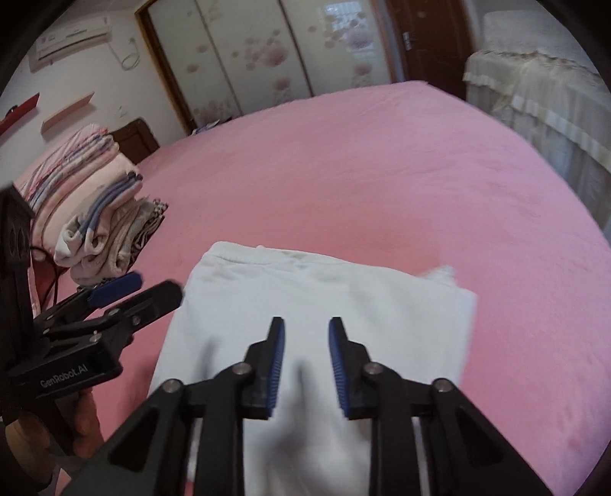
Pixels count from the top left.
closer one (point column 188, row 159, the garment at column 306, row 298) - the garment at column 306, row 298
point column 384, row 294 depth value - 19.1 centimeters
lens-to-point column 211, row 424 distance - 5.2 centimeters
point column 324, row 364 vs point column 400, row 76 nearer - point column 324, row 364
point column 414, row 193 distance from viewpoint - 27.7 centimeters
